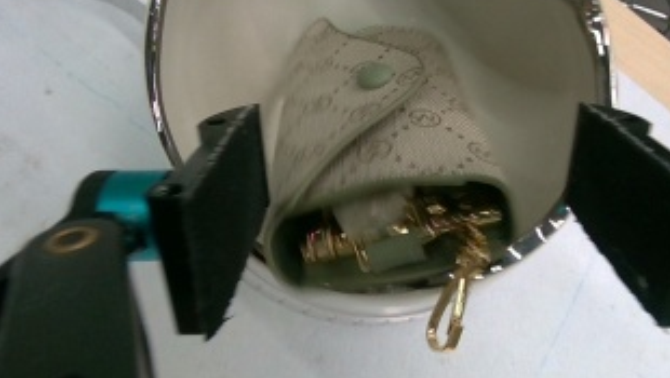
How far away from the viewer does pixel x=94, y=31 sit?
206 mm
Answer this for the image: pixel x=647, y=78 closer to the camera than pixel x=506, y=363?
nope
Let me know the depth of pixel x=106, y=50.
204 mm
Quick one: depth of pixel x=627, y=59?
279 mm
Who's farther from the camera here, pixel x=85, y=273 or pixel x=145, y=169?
pixel x=145, y=169
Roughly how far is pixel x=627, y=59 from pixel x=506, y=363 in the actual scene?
212 mm
